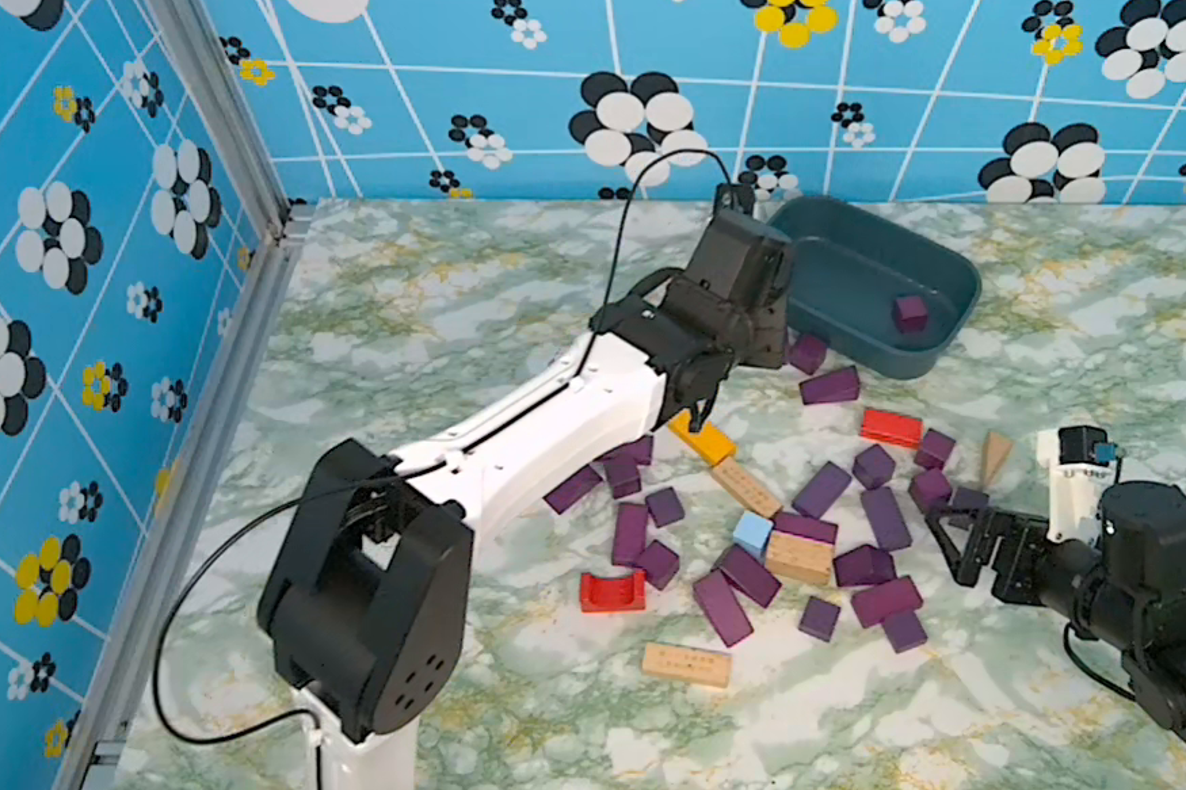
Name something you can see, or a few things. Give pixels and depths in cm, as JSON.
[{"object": "purple flat brick", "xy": [872, 603], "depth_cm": 91.7}, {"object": "red arch brick", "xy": [597, 595], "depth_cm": 89.8}, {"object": "natural wood square brick", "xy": [789, 557], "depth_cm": 91.8}, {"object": "small purple front cube", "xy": [818, 621], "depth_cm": 89.9}, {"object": "red flat brick", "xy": [902, 430], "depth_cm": 101.4}, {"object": "small purple cube", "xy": [903, 630], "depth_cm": 89.4}]
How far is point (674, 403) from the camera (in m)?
0.651
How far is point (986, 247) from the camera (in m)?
1.198
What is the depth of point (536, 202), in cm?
124.6
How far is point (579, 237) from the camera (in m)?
1.200
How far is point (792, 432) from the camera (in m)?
1.032
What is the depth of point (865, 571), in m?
0.912
